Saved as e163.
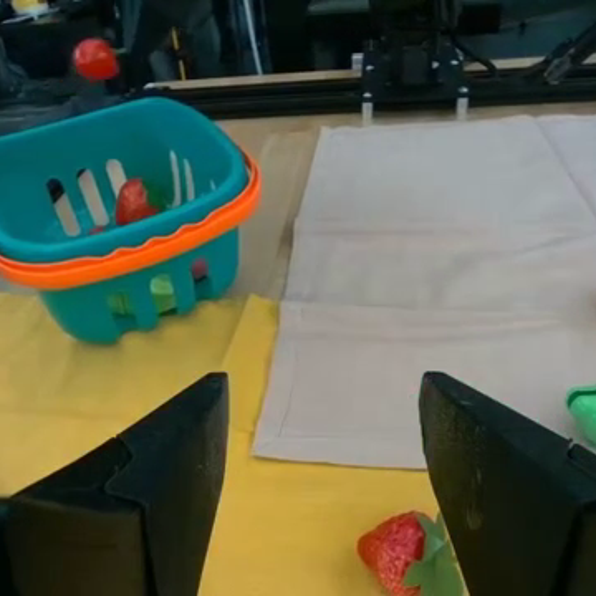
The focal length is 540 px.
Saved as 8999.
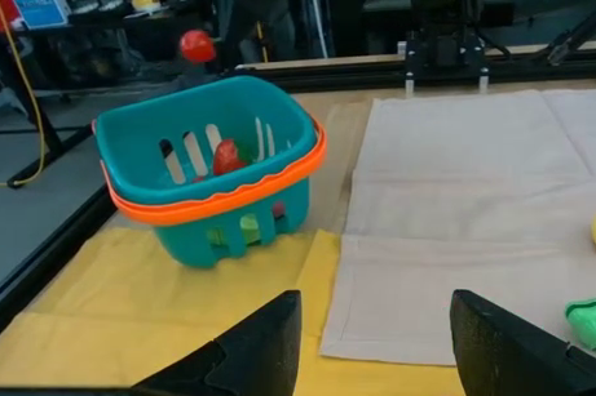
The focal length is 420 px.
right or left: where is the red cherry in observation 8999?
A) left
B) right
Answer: A) left
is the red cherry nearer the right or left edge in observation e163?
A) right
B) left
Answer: B) left
